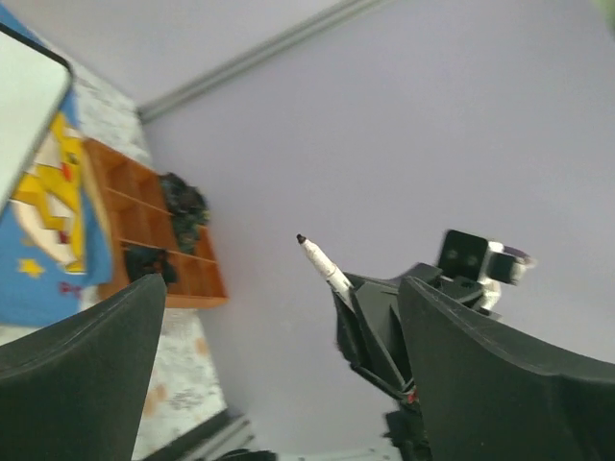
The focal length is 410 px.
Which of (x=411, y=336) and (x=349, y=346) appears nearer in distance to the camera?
(x=411, y=336)

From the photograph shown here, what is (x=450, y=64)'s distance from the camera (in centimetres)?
85.9

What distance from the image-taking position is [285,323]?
2.826 ft

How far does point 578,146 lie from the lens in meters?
0.78

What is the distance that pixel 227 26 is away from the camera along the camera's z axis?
0.84 m

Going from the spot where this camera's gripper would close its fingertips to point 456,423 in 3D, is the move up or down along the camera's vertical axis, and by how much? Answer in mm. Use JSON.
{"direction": "down", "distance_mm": 26}

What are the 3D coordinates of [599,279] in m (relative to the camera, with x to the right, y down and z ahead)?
(0.515, 0.088, 0.745)

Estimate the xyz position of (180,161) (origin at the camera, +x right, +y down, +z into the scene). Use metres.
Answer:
(-0.301, -0.162, 0.964)

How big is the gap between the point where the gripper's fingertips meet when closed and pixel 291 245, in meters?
0.74

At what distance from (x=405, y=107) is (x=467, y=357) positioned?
2.763 ft

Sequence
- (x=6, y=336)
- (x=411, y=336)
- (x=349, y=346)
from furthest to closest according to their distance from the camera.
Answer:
1. (x=6, y=336)
2. (x=349, y=346)
3. (x=411, y=336)

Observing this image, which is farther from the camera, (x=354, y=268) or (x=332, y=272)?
(x=354, y=268)

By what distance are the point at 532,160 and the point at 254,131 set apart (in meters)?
0.57

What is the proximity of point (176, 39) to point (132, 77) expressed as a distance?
0.446 ft

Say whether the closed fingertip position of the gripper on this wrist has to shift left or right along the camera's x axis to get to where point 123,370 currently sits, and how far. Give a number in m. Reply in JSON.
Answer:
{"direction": "left", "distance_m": 0.040}

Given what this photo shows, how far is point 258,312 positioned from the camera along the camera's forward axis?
876 mm

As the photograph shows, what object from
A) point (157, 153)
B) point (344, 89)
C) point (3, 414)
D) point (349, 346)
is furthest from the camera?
point (157, 153)

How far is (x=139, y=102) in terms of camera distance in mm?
957

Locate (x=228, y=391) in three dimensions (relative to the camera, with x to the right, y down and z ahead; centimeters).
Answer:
(-16.9, 34.1, 86.3)

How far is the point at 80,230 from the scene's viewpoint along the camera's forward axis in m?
0.55

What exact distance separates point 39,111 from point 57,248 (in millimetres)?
218

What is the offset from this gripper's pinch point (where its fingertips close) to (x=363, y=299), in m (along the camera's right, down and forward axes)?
(0.040, 0.019, 0.089)

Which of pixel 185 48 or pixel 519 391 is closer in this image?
pixel 519 391

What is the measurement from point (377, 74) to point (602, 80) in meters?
0.42

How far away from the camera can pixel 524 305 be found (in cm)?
76.7

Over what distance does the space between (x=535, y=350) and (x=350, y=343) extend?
0.625 feet

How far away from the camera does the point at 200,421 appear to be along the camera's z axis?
26.78 inches
